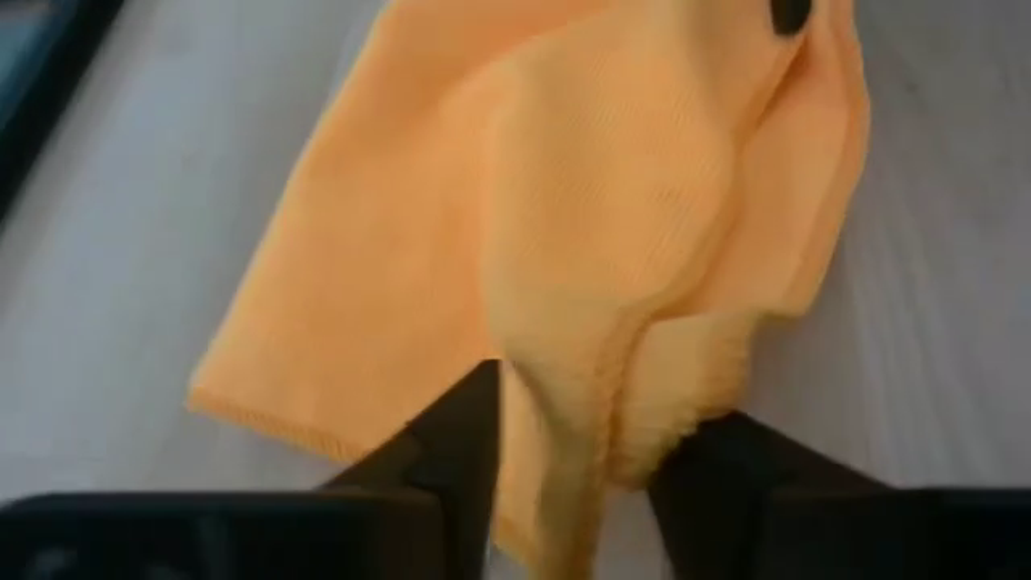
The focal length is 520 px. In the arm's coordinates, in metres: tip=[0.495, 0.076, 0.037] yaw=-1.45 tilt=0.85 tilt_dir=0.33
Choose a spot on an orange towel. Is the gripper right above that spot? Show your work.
Orange towel: at (574, 410)
Spot straight below the gripper: (567, 384)
Gap right in the picture ~ 0.003 m
Gap up in the picture ~ -0.008 m
Picture right, in the arm's axes = (cos(yaw), sin(yaw)) = (cos(-1.45), sin(-1.45)) = (0.121, -0.993)
Picture up, in the arm's axes = (-sin(yaw), cos(yaw)) = (0.993, 0.121)
Move = gap right * picture right + gap up * picture up = 0.003 * (0.121, -0.993) + (-0.008) * (0.993, 0.121) = (-0.008, -0.004) m
Goal = tip + move = (0.495, 0.076) + (-0.008, -0.004) = (0.487, 0.072) m
Distance to move = sqrt((-0.008)**2 + (-0.004)**2) = 0.009 m
Lined up (within 0.02 m)? 0.009 < 0.02, so yes
